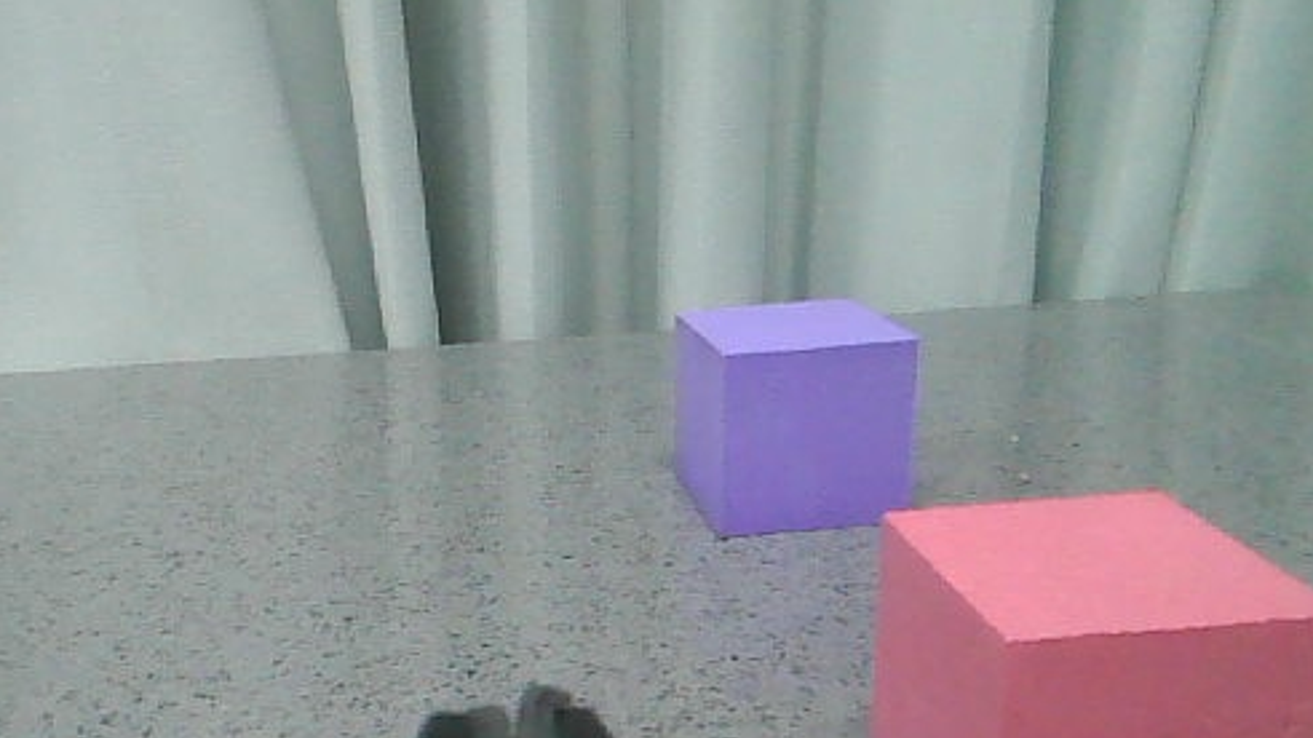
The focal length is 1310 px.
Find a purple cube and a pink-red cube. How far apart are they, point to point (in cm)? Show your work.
Purple cube: at (800, 415), depth: about 39.9 cm
Pink-red cube: at (1100, 701), depth: about 22.3 cm
Gap in the image plane: about 6.0 cm
Depth gap = 39.9 - 22.3 = 17.6 cm
Total distance = sqrt(gap in the image plane^2 + depth gap^2) = sqrt(6.0^2 + 17.6^2) = 18.6 cm
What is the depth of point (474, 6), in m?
0.628
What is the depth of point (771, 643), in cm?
34.4
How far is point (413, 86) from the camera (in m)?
0.642
